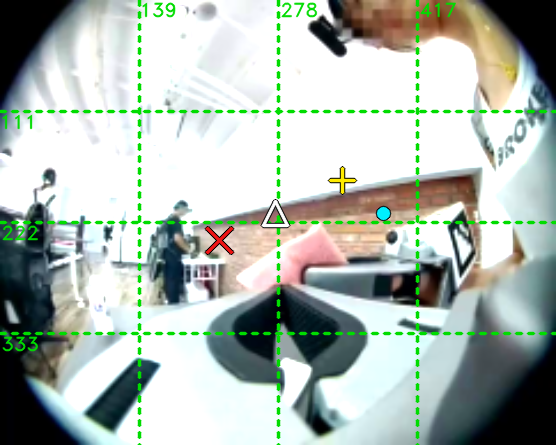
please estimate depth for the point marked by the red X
Roughly 7 feet
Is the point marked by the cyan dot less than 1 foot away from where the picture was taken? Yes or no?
No
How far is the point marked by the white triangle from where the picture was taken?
Roughly 4 feet
